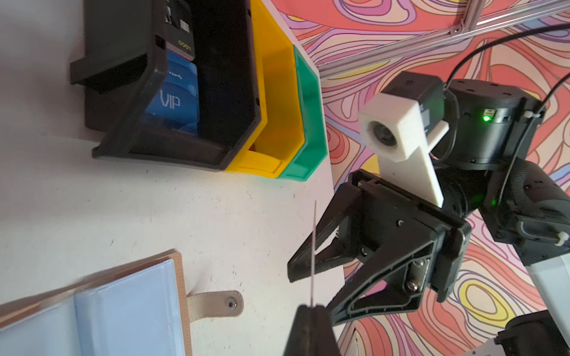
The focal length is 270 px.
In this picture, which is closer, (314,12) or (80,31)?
(80,31)

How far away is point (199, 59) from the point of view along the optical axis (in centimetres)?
29.3

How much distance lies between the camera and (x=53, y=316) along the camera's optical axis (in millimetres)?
163

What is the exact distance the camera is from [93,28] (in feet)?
0.660

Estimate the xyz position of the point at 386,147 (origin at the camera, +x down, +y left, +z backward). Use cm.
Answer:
(-1.8, -6.4, -16.3)

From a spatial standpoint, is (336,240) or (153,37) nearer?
(153,37)

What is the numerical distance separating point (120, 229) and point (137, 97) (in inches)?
3.89

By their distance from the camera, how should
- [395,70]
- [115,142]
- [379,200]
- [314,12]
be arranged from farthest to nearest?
[395,70]
[314,12]
[379,200]
[115,142]

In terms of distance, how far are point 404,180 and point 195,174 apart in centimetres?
20.6

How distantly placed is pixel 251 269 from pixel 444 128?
11.05 inches

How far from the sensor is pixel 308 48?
79.0 cm

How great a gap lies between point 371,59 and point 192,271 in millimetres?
804

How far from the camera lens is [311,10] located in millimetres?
645

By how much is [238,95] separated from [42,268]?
0.185 metres

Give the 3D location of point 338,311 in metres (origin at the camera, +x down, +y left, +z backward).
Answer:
(0.074, -0.033, -0.162)

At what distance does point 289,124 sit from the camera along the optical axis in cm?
37.9

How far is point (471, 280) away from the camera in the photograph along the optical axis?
68.8 centimetres

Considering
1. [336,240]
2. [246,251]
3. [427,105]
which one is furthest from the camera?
[246,251]

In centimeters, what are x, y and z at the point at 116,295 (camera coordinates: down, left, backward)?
(7.2, 11.1, -19.3)

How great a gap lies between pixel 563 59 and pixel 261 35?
32.49 inches

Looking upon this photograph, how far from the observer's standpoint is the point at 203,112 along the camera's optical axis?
0.286 meters

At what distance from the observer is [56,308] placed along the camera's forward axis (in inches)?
6.47

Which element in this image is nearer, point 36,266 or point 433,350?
point 36,266
